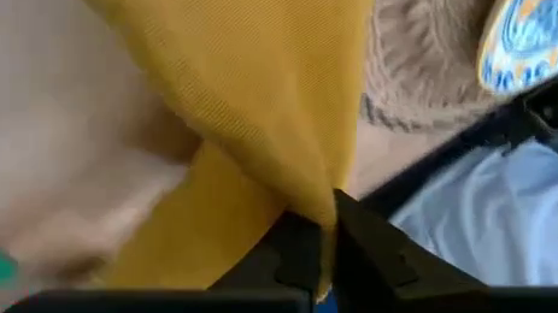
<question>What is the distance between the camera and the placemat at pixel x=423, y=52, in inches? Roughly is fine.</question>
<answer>The camera is 9 inches from the placemat at pixel x=423, y=52.</answer>
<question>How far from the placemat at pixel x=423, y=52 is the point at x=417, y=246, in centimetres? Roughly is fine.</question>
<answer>That's roughly 20 centimetres.</answer>
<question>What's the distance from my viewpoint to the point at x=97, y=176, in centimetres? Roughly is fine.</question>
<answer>Looks like 20 centimetres.</answer>
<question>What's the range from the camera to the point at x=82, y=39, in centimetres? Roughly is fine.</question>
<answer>The point at x=82, y=39 sits about 14 centimetres away.</answer>
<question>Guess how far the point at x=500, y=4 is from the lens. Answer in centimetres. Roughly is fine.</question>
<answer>Roughly 21 centimetres.</answer>
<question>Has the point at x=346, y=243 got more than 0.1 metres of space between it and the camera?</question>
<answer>no</answer>
